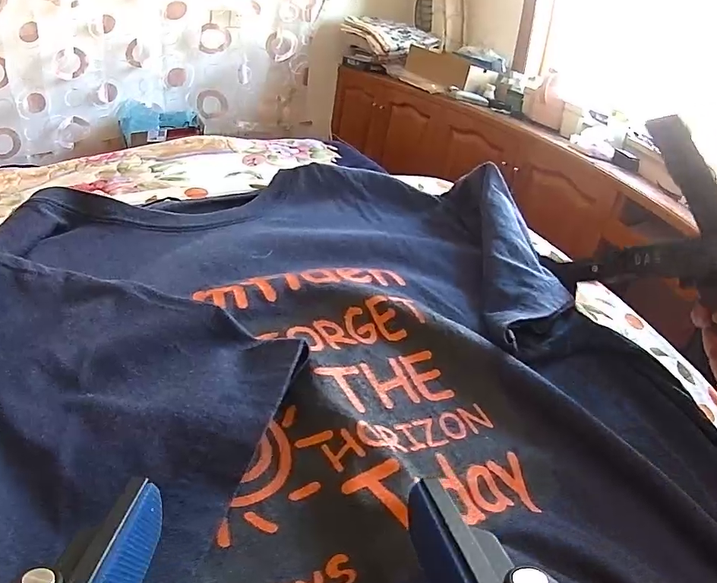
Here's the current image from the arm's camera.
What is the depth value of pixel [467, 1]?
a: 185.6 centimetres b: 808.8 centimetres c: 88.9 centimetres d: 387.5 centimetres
a
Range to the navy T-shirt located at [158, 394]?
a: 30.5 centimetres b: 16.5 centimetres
b
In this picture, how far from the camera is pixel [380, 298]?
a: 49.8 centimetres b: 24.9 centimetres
b
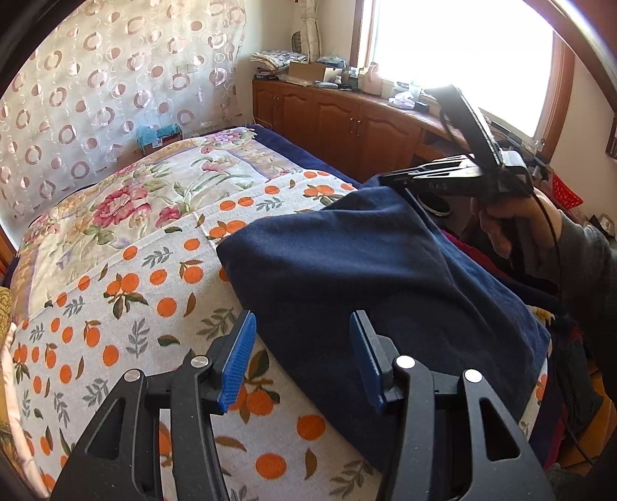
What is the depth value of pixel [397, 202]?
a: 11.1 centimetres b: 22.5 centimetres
b
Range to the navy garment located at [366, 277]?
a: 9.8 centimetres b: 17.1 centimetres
b
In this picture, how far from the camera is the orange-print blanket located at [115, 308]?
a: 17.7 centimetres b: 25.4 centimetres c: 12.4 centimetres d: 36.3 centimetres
a
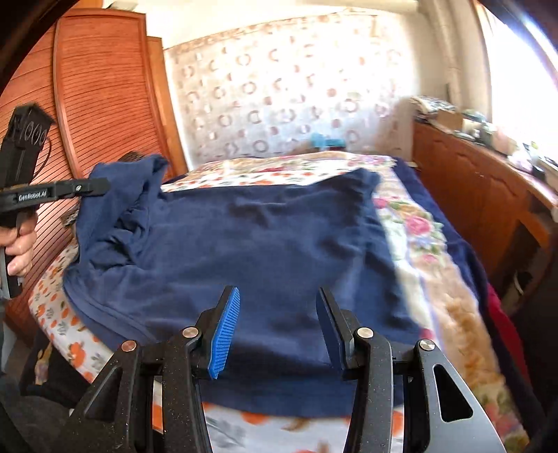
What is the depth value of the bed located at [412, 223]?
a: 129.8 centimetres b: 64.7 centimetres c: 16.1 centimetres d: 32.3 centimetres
b
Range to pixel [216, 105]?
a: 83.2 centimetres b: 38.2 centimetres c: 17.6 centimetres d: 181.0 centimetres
d
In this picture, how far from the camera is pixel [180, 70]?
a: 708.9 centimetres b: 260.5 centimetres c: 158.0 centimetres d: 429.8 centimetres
c
